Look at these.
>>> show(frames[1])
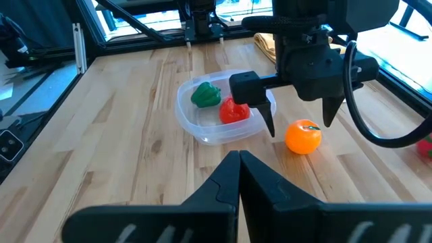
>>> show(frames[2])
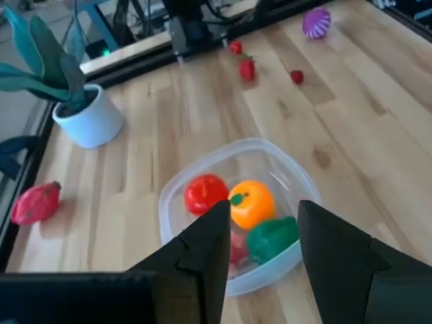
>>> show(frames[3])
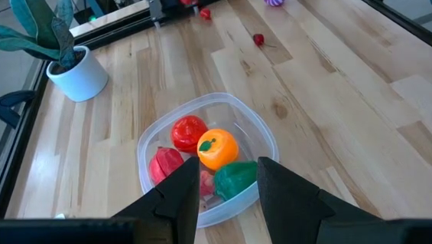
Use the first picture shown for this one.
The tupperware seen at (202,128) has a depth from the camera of 36.5 centimetres.
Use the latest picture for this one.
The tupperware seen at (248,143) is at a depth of 35.4 centimetres.
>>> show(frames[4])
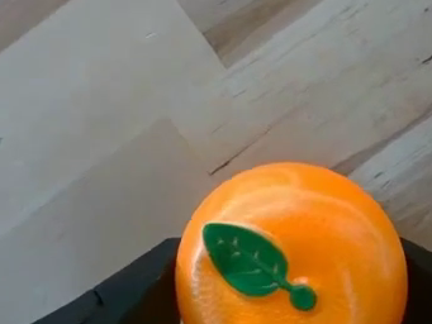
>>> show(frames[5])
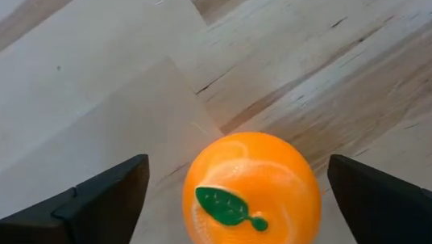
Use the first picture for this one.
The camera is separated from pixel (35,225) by 29.1 centimetres.
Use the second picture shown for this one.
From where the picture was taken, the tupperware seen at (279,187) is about 36.3 centimetres away.
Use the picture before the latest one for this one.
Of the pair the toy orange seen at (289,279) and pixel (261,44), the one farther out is pixel (261,44).
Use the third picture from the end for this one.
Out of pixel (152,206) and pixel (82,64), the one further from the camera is pixel (82,64).
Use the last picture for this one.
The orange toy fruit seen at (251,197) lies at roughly 8.0 centimetres from the camera.
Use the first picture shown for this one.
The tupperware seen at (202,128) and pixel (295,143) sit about 14.8 centimetres from each other.
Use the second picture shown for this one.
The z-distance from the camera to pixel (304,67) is 51.1 centimetres.
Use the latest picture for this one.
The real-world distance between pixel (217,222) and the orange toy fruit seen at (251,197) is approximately 1.4 centimetres.
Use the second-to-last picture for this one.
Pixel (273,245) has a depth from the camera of 7.8 centimetres.
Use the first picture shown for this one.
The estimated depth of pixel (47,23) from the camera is 230.4 centimetres.
